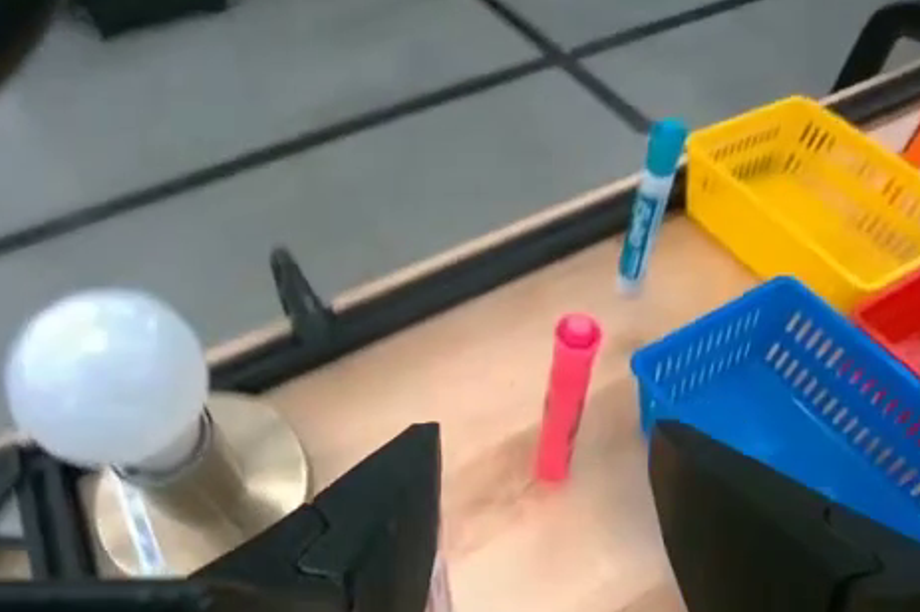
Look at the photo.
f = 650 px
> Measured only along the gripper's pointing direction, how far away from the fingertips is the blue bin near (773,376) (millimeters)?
241 millimeters
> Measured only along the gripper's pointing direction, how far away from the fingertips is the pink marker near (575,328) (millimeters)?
130 millimeters
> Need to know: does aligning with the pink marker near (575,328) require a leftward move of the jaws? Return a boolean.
False
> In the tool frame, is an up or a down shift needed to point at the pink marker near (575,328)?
Down
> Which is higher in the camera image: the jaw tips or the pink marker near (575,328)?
The pink marker near (575,328)
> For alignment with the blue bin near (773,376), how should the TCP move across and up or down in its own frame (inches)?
Right: 5.9 inches, then down: 3.5 inches
